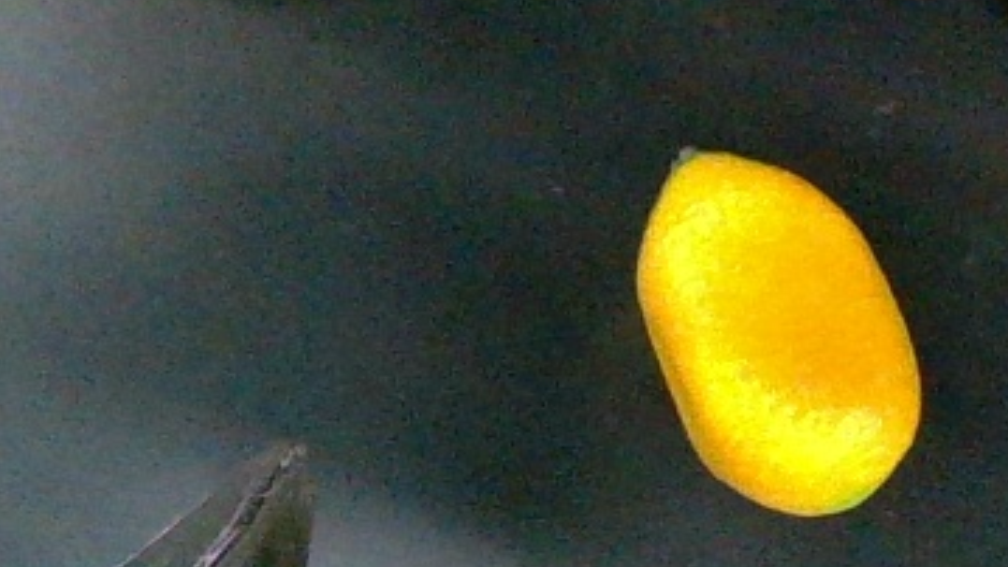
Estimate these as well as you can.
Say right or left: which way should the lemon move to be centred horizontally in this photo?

Left.

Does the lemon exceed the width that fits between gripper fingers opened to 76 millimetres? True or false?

False.

